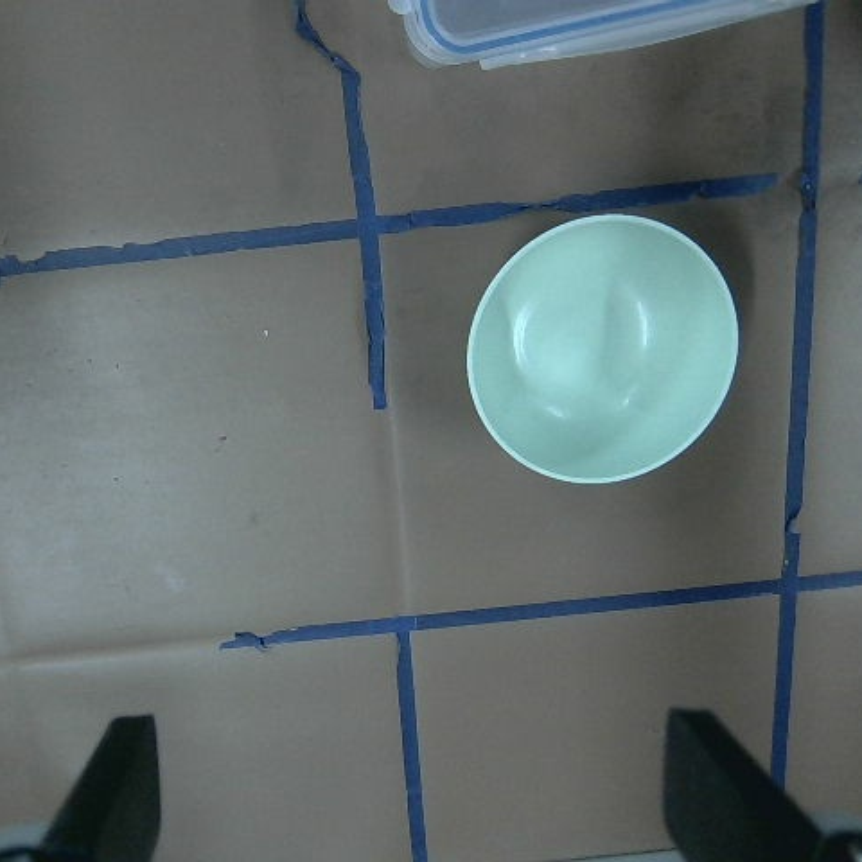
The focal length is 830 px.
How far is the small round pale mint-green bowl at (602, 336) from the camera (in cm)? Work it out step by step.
Physical span ≈ 13.4 cm
Edges: (467, 349), (737, 349)
Apparent span = 737 - 467 = 270 px
Depth = focal length · physical span / apparent span = 830 · 13.4 / 270 = 41.2 cm
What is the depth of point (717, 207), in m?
0.45
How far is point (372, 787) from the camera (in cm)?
54.2
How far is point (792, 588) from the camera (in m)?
0.51
